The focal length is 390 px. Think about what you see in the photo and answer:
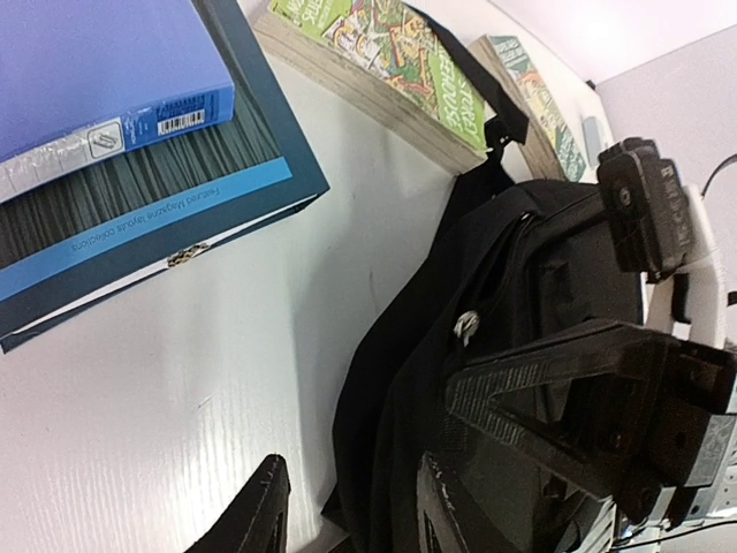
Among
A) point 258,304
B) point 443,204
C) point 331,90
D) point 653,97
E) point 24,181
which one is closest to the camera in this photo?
point 24,181

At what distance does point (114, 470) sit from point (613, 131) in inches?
37.21

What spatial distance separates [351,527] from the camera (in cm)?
18.1

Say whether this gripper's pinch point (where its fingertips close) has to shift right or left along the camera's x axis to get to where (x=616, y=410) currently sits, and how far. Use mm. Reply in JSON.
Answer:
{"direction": "right", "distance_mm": 96}

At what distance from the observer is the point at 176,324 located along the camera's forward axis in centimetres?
17.6

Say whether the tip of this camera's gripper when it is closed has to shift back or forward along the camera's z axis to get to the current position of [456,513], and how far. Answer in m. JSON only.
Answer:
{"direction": "back", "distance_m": 0.029}

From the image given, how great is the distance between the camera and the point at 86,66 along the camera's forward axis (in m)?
0.12

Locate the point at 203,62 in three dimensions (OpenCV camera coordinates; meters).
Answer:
(-0.067, -0.089, 0.144)

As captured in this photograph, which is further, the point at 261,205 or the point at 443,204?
the point at 443,204

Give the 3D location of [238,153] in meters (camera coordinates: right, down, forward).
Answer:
(-0.054, -0.053, 0.168)

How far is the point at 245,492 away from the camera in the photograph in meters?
0.07

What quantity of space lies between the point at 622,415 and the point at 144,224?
0.20m

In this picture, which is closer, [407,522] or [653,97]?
[407,522]

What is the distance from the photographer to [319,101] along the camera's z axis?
251 mm

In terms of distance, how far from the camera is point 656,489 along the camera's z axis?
0.09m

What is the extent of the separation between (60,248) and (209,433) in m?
0.11

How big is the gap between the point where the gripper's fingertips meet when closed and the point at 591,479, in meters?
0.09

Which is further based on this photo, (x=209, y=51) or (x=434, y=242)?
(x=434, y=242)

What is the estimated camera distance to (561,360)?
0.12m

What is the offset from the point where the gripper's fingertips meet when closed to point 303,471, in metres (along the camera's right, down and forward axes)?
(-0.031, 0.060, 0.103)

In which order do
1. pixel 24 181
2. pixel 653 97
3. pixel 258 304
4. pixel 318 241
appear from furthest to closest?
pixel 653 97 → pixel 318 241 → pixel 258 304 → pixel 24 181

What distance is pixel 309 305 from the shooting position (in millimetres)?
219

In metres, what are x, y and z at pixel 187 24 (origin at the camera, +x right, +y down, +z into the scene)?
(-0.079, -0.112, 0.144)

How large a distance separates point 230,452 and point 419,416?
3.81 inches

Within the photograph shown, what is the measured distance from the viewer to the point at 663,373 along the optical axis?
0.11 metres

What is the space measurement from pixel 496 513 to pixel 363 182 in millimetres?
258

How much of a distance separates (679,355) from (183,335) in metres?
0.21
